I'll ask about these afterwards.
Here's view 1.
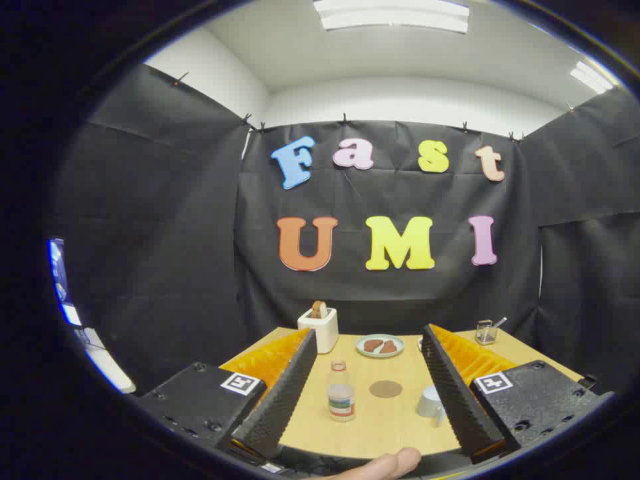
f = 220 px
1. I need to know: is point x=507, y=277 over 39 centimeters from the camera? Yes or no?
yes
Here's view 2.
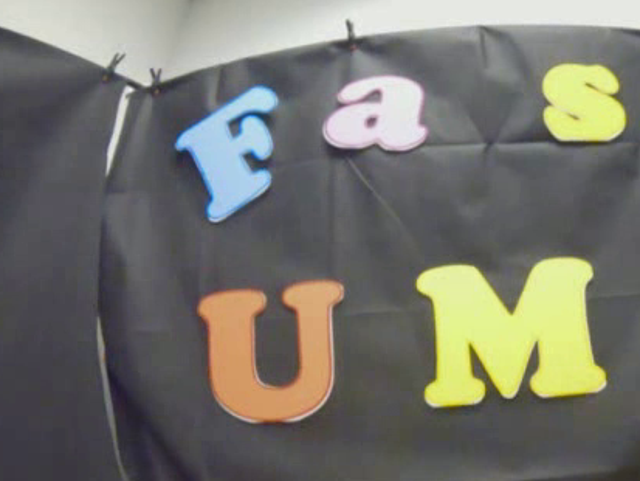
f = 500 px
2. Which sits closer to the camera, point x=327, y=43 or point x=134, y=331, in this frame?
point x=134, y=331
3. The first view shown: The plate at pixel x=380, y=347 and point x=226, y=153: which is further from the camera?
point x=226, y=153
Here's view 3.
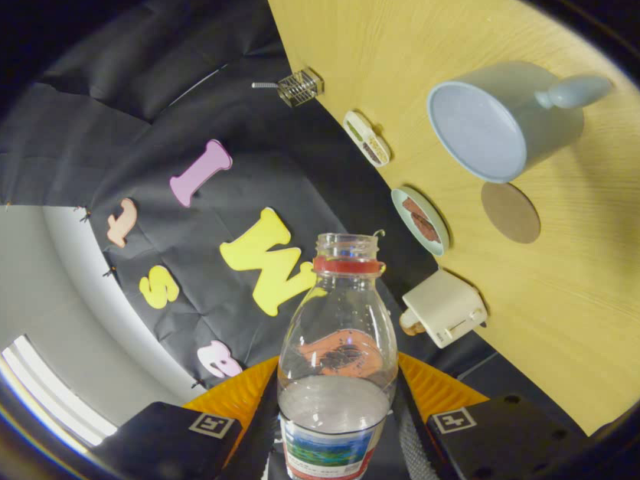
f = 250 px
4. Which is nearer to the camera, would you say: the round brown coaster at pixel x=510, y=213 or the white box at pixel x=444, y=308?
the round brown coaster
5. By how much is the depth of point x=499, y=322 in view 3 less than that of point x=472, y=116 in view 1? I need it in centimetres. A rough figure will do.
61 centimeters
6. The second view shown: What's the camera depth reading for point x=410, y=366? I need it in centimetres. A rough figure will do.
roughly 91 centimeters
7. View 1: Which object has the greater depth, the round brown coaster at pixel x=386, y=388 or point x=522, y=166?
point x=522, y=166
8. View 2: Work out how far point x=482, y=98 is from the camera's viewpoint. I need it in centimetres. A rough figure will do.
roughly 105 centimeters
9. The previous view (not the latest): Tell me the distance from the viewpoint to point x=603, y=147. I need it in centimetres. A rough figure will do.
roughly 94 centimeters
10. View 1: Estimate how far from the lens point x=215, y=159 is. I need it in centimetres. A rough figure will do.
roughly 100 centimeters
